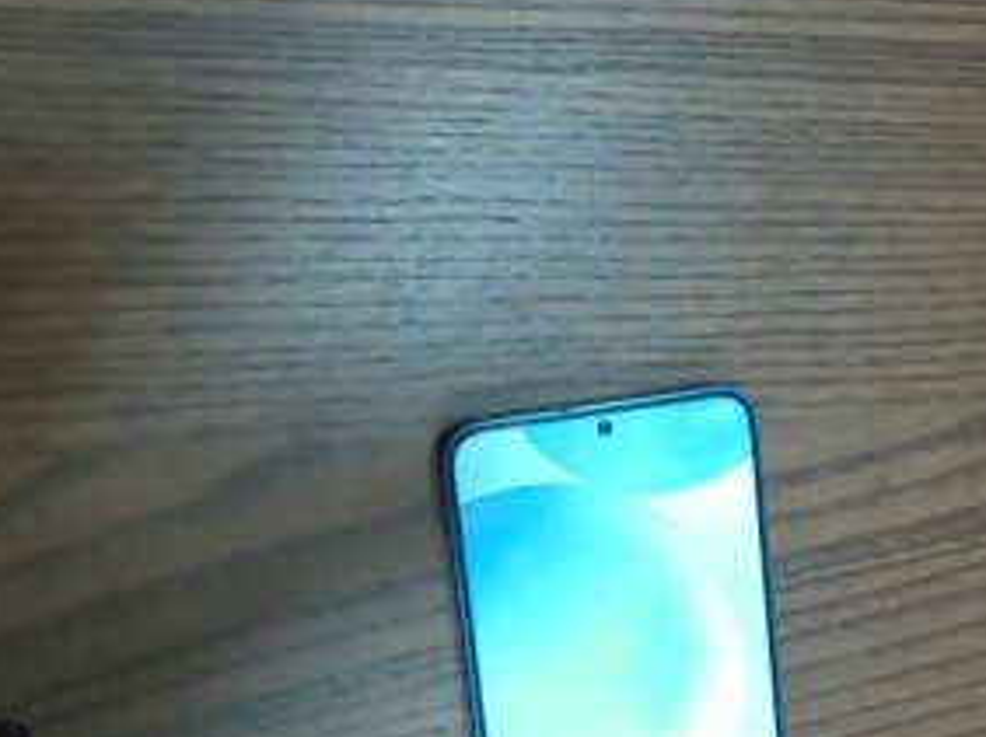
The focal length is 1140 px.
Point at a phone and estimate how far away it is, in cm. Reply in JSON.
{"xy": [606, 504], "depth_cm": 26.3}
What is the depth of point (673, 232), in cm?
27.2
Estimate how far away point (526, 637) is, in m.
0.261
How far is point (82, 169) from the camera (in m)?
0.234
